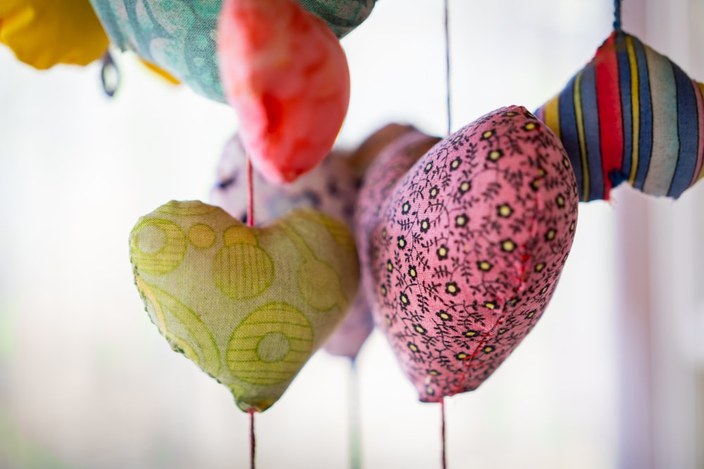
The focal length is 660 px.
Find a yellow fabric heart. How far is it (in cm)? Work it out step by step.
Location: (243, 292)
Edges: (132, 260), (343, 317)
Size in pixels = sqrt((343 - 132)^2 + (317 - 260)^2) = 219 px
Actual size ≈ 6.1 cm
Distance = focal length * actual size / size in pixels = 660 * 6.1 / 219 = 18.4 cm
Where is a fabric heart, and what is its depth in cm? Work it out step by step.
Location: (465, 245)
Edges: (421, 399), (516, 106)
Size in pixels = sqrt((516 - 421)^2 + (399 - 106)^2) = 308 px
Actual size ≈ 7.8 cm
Distance = focal length * actual size / size in pixels = 660 * 7.8 / 308 = 16.7 cm
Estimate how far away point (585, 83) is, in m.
0.192
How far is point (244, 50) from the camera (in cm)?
14.3
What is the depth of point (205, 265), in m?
0.179
